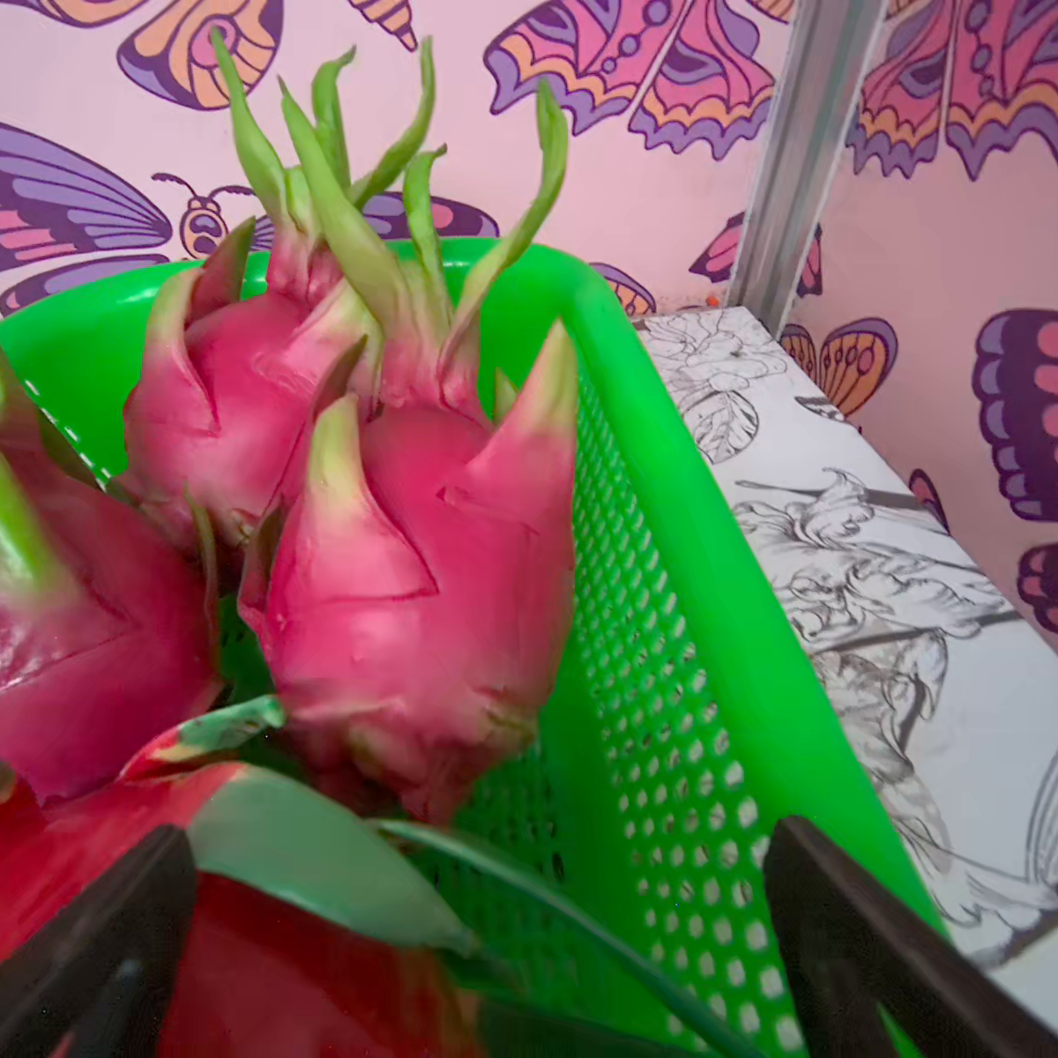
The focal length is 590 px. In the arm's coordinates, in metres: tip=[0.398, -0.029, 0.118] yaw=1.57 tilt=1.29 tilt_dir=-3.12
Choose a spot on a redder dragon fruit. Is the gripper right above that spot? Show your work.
Redder dragon fruit: pixel (246, 365)
Going straight down, the gripper lands at: (503, 1012)
Gap right in the image: about -0.087 m
Gap up in the image: about 0.162 m
Image right, in the arm's axes = (cos(yaw), sin(yaw)) = (cos(1.57), sin(1.57)) = (0.001, 1.000)
Image up, in the arm's axes = (-sin(yaw), cos(yaw)) = (-1.000, 0.001)
Move = gap right * image right + gap up * image up = -0.087 * (0.001, 1.000) + 0.162 * (-1.000, 0.001) = (-0.162, -0.087) m
Goal = tip + move = (0.398, -0.029) + (-0.162, -0.087) = (0.236, -0.116) m
Length of the move = sqrt((-0.162)^2 + (-0.087)^2) = 0.184 m
Lined up (within 0.02 m)? 0.184 >= 0.02, so no
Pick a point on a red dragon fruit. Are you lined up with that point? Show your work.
Red dragon fruit: pixel (411, 604)
Going straight down, the gripper lands at: (503, 1012)
Gap right in the image: about -0.019 m
Gap up in the image: about 0.066 m
Image right, in the arm's axes = (cos(yaw), sin(yaw)) = (cos(1.57), sin(1.57)) = (0.001, 1.000)
Image up, in the arm's axes = (-sin(yaw), cos(yaw)) = (-1.000, 0.001)
Move = gap right * image right + gap up * image up = -0.019 * (0.001, 1.000) + 0.066 * (-1.000, 0.001) = (-0.066, -0.019) m
Goal = tip + move = (0.398, -0.029) + (-0.066, -0.019) = (0.332, -0.048) m
Length of the move = sqrt((-0.066)^2 + (-0.019)^2) = 0.069 m
Lined up (within 0.02 m)? 0.069 >= 0.02, so no
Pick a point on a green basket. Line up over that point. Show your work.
Green basket: pixel (693, 743)
Going straight down, the gripper lands at: (503, 1012)
Gap right in the image: about 0.051 m
Gap up in the image: about 0.038 m
Image right, in the arm's axes = (cos(yaw), sin(yaw)) = (cos(1.57), sin(1.57)) = (0.001, 1.000)
Image up, in the arm's axes = (-sin(yaw), cos(yaw)) = (-1.000, 0.001)
Move = gap right * image right + gap up * image up = 0.051 * (0.001, 1.000) + 0.038 * (-1.000, 0.001) = (-0.038, 0.051) m
Goal = tip + move = (0.398, -0.029) + (-0.038, 0.051) = (0.360, 0.022) m
Length of the move = sqrt((-0.038)^2 + 0.051^2) = 0.064 m
Lined up before moving (within 0.02 m)? 0.064 >= 0.02, so no
